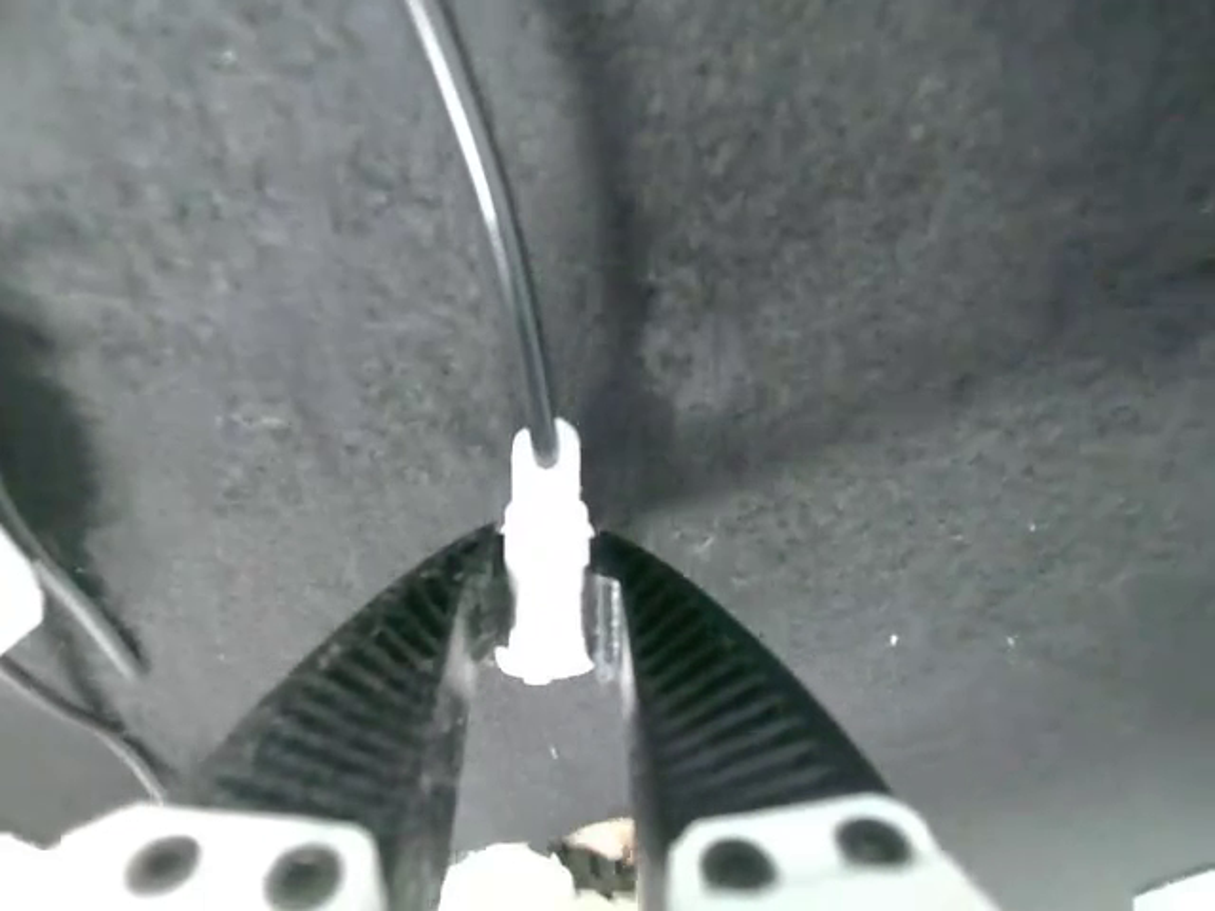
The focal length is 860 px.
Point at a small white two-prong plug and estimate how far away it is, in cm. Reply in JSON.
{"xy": [547, 591], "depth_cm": 12.4}
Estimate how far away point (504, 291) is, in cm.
9.6
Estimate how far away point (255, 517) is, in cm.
13.3
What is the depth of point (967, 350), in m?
0.101
